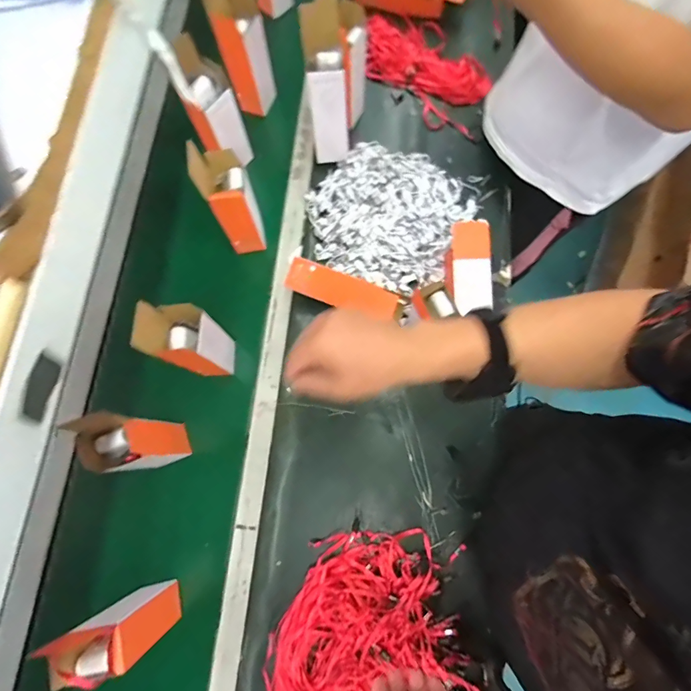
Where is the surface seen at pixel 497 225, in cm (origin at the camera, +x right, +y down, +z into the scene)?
(30.2, -23.8, 80.7)

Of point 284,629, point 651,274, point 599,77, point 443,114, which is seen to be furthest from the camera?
point 651,274

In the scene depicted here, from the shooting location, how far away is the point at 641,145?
60.2 centimetres

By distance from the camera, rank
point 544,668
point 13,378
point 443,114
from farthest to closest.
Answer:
point 443,114 > point 544,668 > point 13,378

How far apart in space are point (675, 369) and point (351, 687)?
63.3 centimetres

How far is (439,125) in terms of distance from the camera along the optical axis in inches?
35.05

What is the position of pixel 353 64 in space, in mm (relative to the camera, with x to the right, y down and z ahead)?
(15, -515, 747)

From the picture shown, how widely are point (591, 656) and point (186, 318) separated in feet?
1.884

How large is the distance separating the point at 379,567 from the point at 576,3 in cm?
76.1

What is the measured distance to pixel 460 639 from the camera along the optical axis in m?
0.628

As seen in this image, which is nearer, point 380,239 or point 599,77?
point 599,77

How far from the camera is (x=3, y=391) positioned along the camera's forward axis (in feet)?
0.681

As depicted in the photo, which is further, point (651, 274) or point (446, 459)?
point (651, 274)

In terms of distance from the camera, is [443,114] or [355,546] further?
[443,114]

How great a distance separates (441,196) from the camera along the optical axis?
76.6cm

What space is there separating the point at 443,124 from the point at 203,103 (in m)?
0.497

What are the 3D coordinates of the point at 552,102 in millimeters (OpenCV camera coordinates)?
(323, -379, 636)

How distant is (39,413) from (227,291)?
657mm

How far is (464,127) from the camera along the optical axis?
85.9 centimetres

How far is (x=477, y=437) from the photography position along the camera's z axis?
711 millimetres

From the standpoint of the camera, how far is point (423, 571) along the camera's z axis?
2.110 feet

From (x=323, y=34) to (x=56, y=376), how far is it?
26.94 inches

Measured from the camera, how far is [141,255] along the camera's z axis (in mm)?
773
